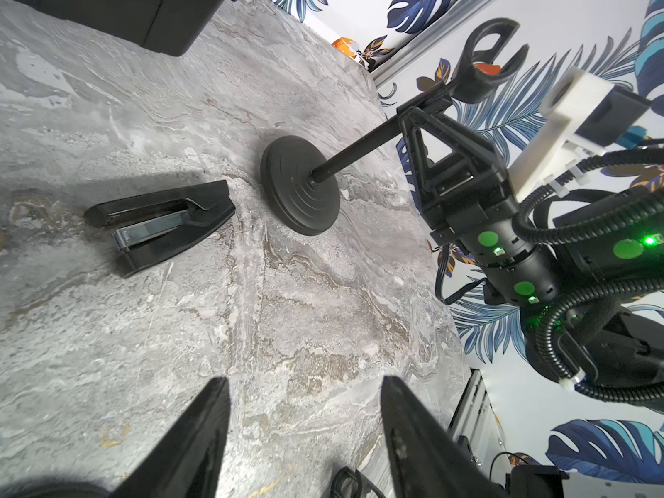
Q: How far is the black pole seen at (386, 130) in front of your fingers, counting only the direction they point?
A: About 216 millimetres
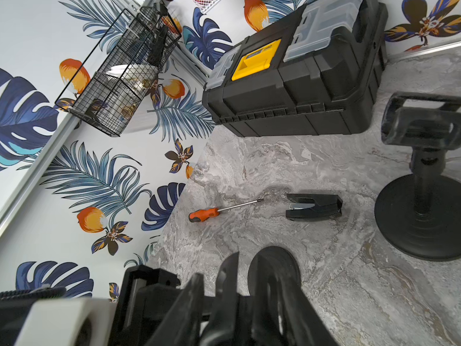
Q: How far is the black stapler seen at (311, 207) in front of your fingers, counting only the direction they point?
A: About 244 millimetres
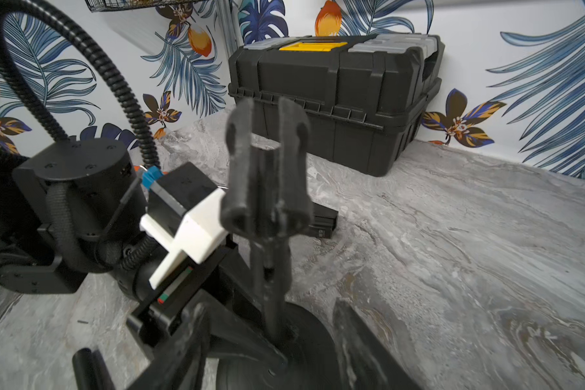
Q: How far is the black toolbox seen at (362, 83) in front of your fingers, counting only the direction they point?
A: About 300 millimetres
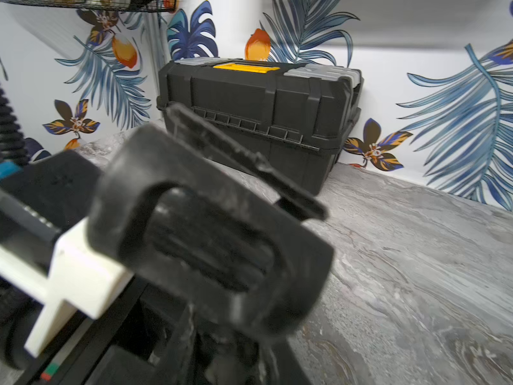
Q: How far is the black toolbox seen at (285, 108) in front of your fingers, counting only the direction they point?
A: About 304 millimetres
